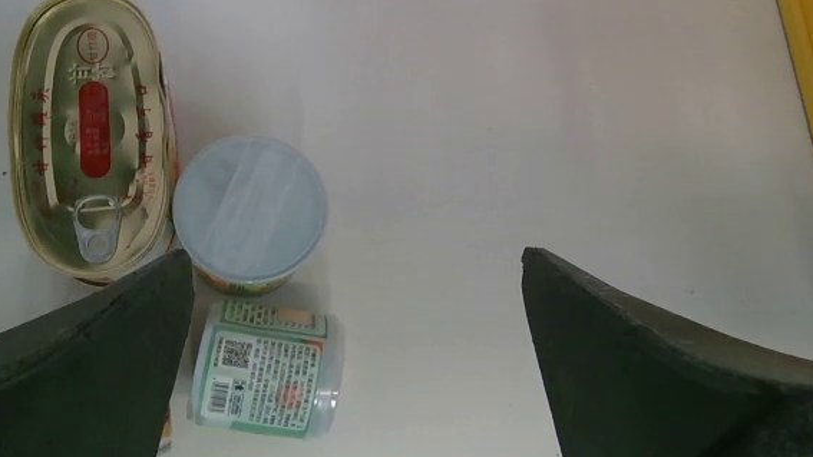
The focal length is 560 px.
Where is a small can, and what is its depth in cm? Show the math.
Position in the image: (268, 367)
Endpoints: (198, 358), (341, 381)
Apparent size = √((341 - 198)² + (381 - 358)²) = 145 px
Actual size ≈ 7.1 cm
Distance from the camera = focal length · actual size / apparent size = 560 · 7.1 / 145 = 27.4 cm
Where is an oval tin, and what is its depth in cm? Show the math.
Position in the image: (93, 172)
Endpoints: (11, 141), (172, 131)
Apparent size = √((172 - 11)² + (141 - 131)²) = 161 px
Actual size ≈ 7.3 cm
Distance from the camera = focal length · actual size / apparent size = 560 · 7.3 / 161 = 25.4 cm
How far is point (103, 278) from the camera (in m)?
0.262
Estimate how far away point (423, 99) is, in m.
0.407
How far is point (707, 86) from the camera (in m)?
0.472
